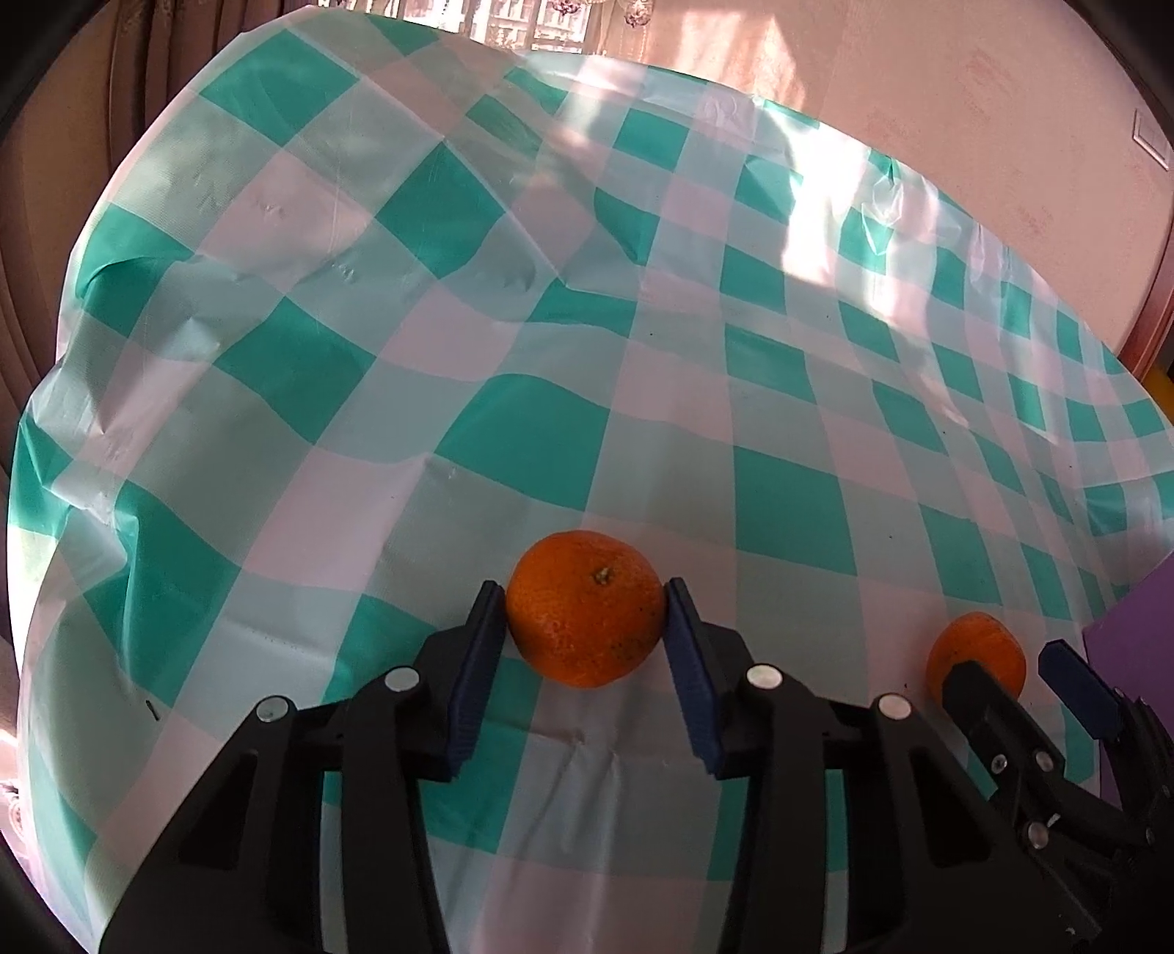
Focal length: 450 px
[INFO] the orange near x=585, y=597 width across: 4 centimeters
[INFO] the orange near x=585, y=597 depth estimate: 10 centimeters
